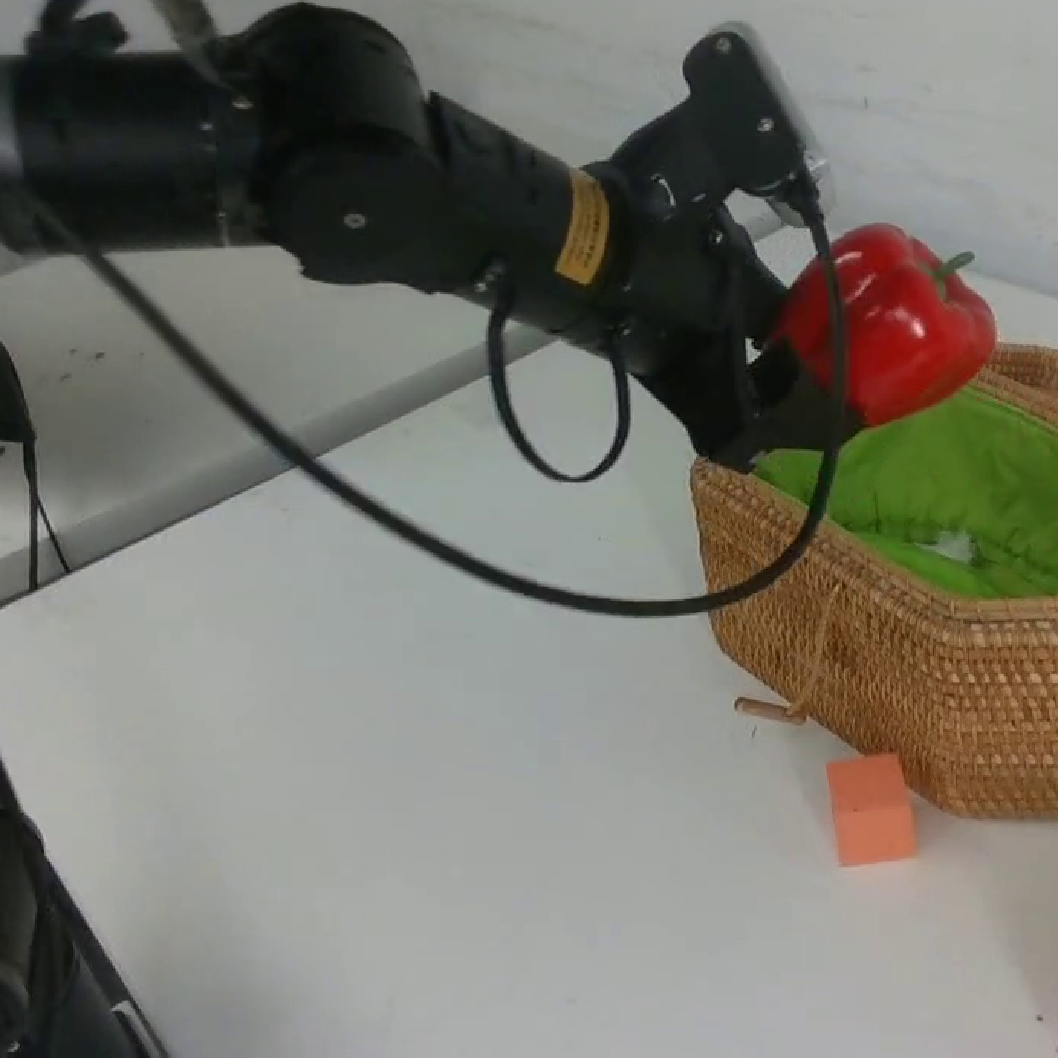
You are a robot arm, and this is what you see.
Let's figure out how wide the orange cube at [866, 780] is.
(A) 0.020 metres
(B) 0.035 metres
B

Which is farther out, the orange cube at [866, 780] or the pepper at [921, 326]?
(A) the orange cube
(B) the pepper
A

